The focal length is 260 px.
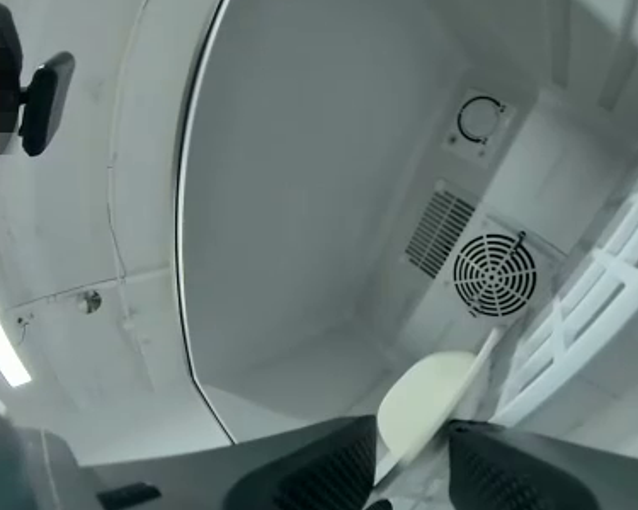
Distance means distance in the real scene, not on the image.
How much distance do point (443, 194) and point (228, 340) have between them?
24.6cm

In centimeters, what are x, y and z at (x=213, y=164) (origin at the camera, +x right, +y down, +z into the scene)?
(-6.2, -5.2, 15.2)

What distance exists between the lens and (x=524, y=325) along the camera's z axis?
132 mm

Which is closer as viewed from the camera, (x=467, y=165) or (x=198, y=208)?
(x=198, y=208)

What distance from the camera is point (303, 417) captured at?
0.22 metres

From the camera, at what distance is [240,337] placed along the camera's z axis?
24.0 cm

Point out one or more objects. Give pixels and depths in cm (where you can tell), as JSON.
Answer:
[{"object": "plate", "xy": [432, 393]}, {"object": "fan grille", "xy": [494, 272], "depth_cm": 19.3}]

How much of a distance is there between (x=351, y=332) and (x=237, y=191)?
0.758ft

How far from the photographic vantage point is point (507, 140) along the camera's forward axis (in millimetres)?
180

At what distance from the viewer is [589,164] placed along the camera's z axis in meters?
0.13

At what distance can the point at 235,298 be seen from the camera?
8.56 inches

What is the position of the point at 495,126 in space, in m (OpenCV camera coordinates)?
(0.148, -0.124, 0.186)

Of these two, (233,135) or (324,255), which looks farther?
(324,255)

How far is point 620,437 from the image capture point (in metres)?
0.10

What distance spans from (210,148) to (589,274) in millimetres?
204

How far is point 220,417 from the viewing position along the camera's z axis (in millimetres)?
215

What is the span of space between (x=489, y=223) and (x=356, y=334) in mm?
214

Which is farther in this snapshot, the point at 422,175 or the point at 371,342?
the point at 371,342
